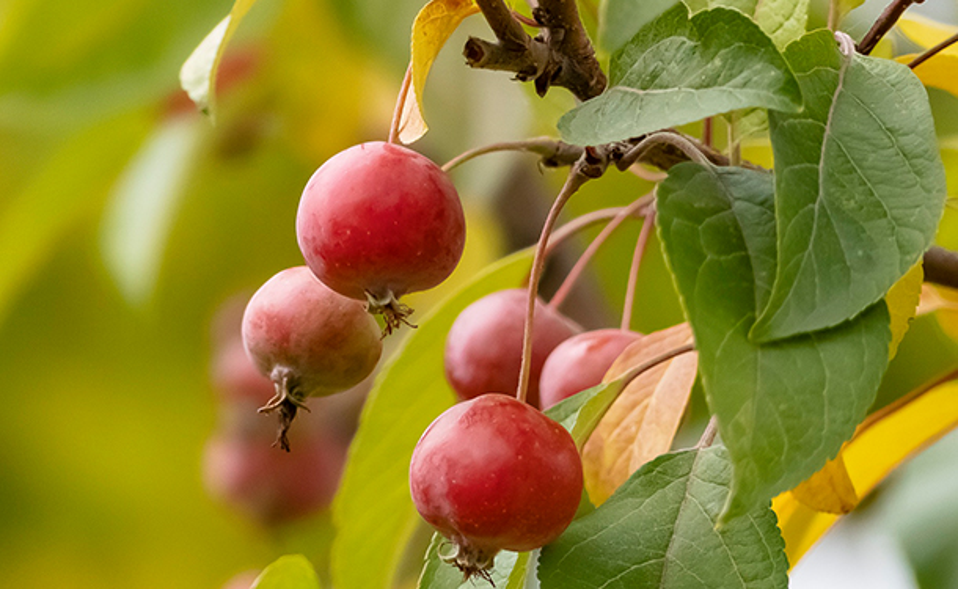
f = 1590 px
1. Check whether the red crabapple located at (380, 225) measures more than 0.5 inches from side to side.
Yes
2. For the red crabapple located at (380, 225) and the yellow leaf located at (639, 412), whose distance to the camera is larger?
The yellow leaf is the more distant one.
